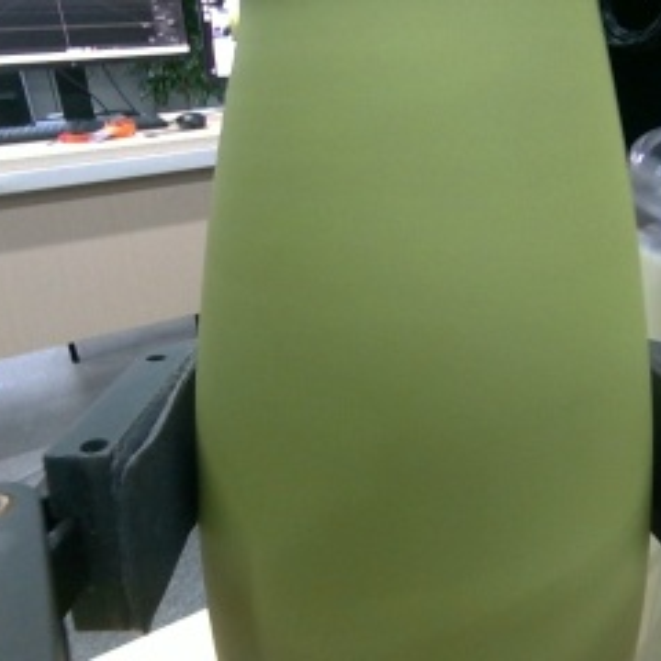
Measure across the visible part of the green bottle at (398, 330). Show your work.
Real size ≈ 5.6 cm
Opposite edges: (202, 330), (645, 330)
Apparent size = 645 - 202 = 443 px
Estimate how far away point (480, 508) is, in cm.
6.8
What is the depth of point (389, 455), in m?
0.067
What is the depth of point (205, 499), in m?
0.082
